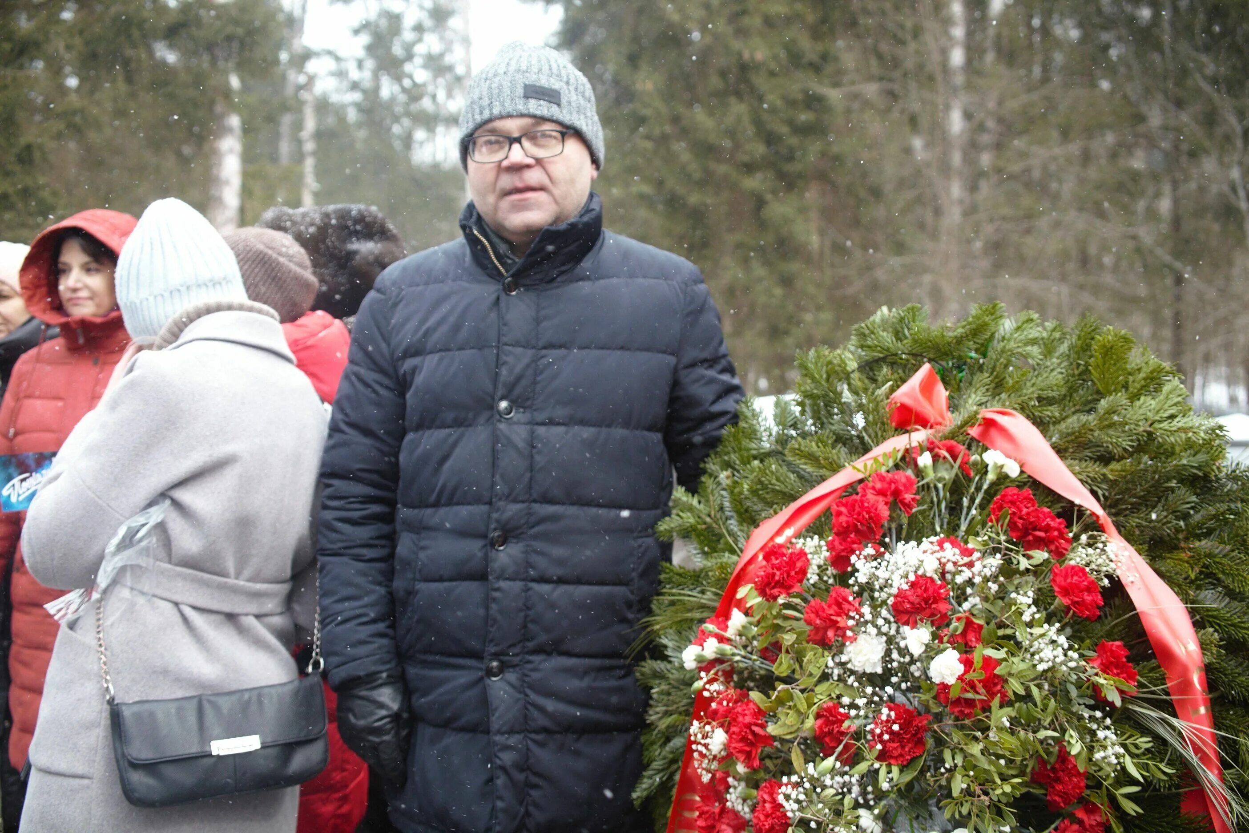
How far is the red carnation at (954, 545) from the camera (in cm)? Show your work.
Opposite edges: (937, 540), (973, 561)
Actual size: about 7.1 cm
Size in the image = sqrt((973 - 937)^2 + (561 - 540)^2) = 42 px
Focal length: about 990 px
Distance = focal length * actual size / size in the image = 990 * 7.1 / 42 = 167.4 cm
